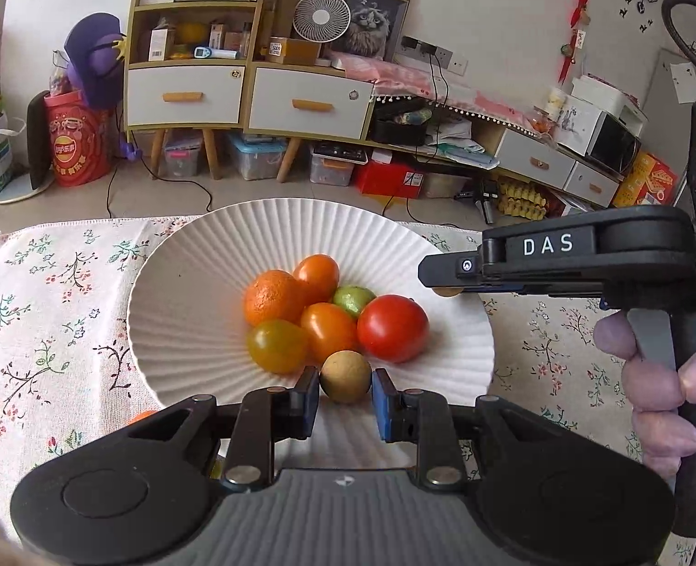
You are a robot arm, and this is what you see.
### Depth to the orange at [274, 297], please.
7.2 inches

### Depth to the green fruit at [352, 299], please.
7.9 inches

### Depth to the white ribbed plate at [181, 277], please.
7.3 inches

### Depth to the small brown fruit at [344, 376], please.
5.9 inches

